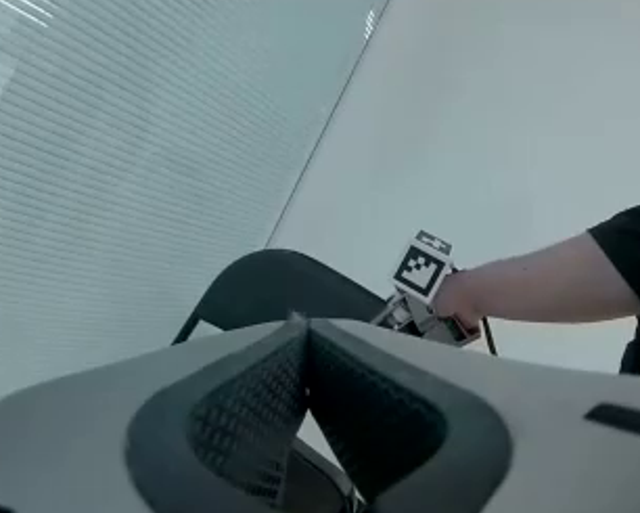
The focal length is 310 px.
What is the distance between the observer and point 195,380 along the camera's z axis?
0.076 m

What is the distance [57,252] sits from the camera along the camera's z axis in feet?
2.180

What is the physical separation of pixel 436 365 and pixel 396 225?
3.403ft

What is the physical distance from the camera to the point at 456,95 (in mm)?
1010

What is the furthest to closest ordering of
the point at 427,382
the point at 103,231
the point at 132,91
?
the point at 103,231, the point at 132,91, the point at 427,382

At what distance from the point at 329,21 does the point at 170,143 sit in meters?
0.696

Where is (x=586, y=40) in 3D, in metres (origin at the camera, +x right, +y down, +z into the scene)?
(1.083, -0.763, 0.839)

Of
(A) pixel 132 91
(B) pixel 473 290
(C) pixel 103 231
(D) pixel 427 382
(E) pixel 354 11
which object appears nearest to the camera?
(D) pixel 427 382

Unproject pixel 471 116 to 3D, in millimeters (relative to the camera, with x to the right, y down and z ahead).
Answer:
(557, -478, 999)

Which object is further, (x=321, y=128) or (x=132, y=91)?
(x=321, y=128)

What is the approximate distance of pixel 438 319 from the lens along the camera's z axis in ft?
1.457

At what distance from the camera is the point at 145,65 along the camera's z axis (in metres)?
0.590

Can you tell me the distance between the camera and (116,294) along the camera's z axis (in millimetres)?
847

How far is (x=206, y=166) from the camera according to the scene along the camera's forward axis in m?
0.857

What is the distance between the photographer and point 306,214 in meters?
1.179

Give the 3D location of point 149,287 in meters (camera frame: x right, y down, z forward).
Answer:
(-0.521, 0.116, 0.923)

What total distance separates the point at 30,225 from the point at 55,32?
445 millimetres

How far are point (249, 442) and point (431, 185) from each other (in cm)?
108.1

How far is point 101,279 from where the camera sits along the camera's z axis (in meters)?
0.790

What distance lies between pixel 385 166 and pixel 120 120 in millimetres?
862

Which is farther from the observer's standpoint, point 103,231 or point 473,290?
point 103,231

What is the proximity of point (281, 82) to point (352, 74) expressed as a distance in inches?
14.74

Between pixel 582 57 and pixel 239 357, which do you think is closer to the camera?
pixel 239 357
